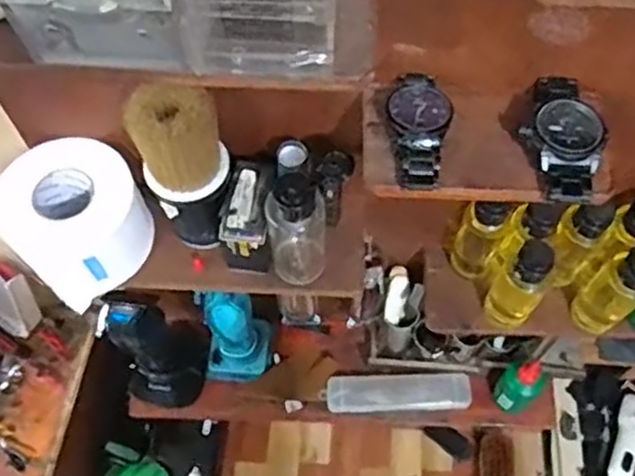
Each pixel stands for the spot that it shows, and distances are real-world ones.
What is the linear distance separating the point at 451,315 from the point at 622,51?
0.892ft

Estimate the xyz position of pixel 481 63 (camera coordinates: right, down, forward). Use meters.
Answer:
(0.099, -0.106, 0.419)

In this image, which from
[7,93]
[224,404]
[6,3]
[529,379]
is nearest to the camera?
[6,3]

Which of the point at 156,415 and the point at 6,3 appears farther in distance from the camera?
the point at 156,415

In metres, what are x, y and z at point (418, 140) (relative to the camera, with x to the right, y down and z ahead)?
(0.059, -0.056, 0.402)

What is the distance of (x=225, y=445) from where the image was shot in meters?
0.862

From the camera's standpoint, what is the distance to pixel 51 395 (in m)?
0.818

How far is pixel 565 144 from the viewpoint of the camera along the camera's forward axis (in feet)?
1.298

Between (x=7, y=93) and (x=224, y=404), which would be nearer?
(x=7, y=93)

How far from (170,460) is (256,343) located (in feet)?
0.632

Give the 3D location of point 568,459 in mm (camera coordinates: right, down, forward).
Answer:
(349, 308, 958)

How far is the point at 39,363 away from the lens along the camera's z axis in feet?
2.607

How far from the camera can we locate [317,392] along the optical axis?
2.557 ft

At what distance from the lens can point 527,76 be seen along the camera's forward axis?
1.398 ft

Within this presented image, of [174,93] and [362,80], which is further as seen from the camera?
[174,93]

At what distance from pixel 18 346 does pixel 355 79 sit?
62.4 centimetres

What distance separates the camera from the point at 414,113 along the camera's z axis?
1.326 ft

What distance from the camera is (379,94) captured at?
0.434 metres

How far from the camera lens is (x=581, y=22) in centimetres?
38.2

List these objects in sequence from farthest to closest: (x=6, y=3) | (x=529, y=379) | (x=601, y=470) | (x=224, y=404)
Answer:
1. (x=601, y=470)
2. (x=224, y=404)
3. (x=529, y=379)
4. (x=6, y=3)

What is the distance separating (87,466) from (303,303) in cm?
34.2

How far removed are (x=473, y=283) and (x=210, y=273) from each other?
0.232 meters

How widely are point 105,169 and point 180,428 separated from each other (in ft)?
1.507
